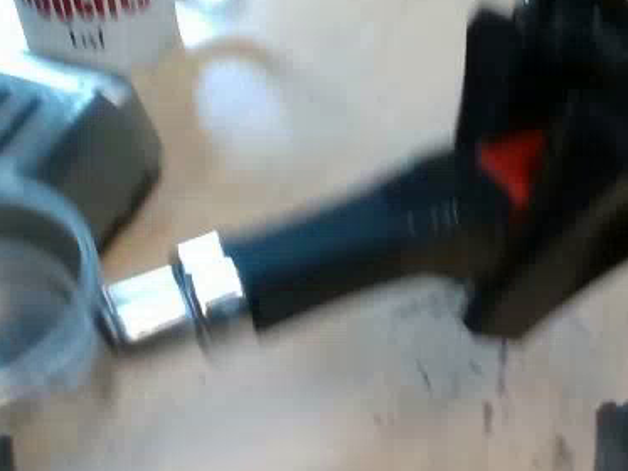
In camera coordinates, the point at (505, 96) has a depth of 10.2 in.
The point at (56, 76) appears at a camera distance of 16.8 in.
Between the point at (86, 189) and the point at (408, 354), the distance is 5.6 in.
The point at (91, 17) is at a depth of 19.4 in.
